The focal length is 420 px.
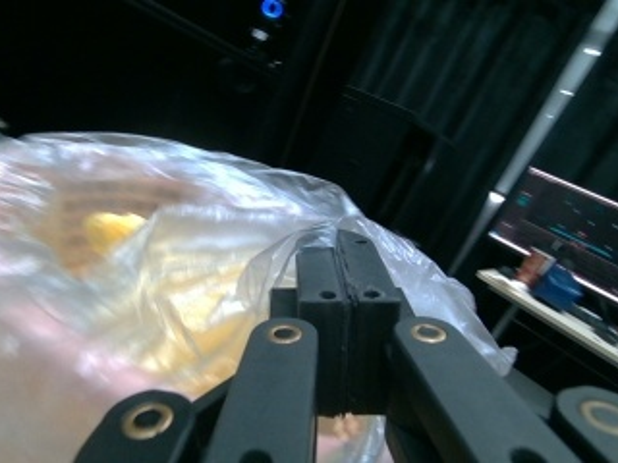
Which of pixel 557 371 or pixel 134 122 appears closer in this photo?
pixel 134 122

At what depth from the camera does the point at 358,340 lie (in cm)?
7.9

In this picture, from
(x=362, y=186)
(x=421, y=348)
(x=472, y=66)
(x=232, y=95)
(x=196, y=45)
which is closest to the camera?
(x=421, y=348)

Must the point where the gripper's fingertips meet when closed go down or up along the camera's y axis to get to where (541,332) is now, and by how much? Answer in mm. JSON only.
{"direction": "down", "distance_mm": 413}

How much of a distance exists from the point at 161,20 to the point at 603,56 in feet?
5.897

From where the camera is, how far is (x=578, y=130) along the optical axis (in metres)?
1.861

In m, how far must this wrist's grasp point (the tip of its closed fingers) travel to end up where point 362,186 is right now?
1.578

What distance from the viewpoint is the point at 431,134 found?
1.702 meters

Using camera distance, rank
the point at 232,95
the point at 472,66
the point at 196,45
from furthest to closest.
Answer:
the point at 472,66 → the point at 232,95 → the point at 196,45

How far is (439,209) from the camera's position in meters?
2.142

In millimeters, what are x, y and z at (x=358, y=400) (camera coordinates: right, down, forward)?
(9, 32, 80)

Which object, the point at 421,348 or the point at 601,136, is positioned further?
the point at 601,136

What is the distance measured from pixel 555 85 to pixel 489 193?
1.786ft

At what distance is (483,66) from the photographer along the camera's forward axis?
80.69 inches

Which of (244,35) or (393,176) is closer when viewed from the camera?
(244,35)

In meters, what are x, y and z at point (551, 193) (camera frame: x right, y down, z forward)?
(0.974, -0.152, 1.716)

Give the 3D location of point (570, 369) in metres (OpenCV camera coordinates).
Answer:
(1.056, 0.558, 1.721)

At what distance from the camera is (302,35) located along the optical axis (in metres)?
1.461

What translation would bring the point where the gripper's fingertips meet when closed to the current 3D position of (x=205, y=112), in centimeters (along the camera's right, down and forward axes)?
(-36.9, -42.4, 135.1)

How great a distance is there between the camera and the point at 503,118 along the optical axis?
201.1cm

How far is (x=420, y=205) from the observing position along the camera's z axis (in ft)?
7.075

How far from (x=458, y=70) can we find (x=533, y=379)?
1.475 meters

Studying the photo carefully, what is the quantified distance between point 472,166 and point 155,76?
1.504 meters

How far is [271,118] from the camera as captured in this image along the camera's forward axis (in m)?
1.553

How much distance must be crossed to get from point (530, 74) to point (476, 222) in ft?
2.364

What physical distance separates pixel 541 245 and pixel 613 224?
0.821ft

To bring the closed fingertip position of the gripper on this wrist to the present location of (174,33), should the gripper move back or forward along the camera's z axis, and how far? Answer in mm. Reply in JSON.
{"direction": "forward", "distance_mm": 1151}
